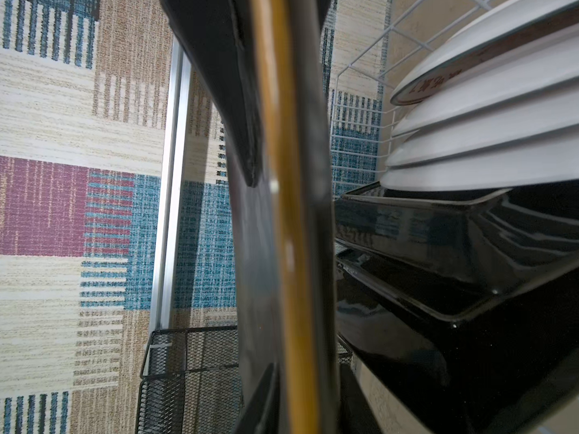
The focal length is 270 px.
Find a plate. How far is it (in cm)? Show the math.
Location: (535, 112)
Edge pixels: (544, 90), (555, 130)
Apparent size = √((555 − 544)² + (130 − 90)²) = 41 px
Actual size ≈ 1.8 cm
Depth = focal length × actual size / apparent size = 270 × 1.8 / 41 = 11.9 cm
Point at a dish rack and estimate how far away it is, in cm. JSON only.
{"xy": [361, 124], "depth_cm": 58.0}
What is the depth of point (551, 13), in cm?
12.4
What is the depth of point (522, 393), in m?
0.103
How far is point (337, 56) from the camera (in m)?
0.559
